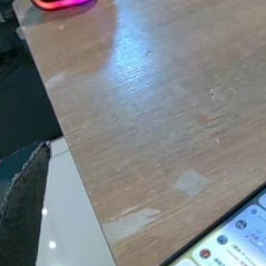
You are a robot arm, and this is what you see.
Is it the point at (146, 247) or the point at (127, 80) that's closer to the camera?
The point at (146, 247) sits closer.
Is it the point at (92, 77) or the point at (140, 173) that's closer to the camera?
The point at (140, 173) sits closer.
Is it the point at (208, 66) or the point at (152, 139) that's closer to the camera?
The point at (152, 139) sits closer.
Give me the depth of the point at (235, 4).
It's roughly 16.7 inches from the lens.
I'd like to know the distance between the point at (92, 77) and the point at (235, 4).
roughly 6.2 inches
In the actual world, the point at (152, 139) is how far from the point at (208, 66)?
That's roughly 3.5 inches.
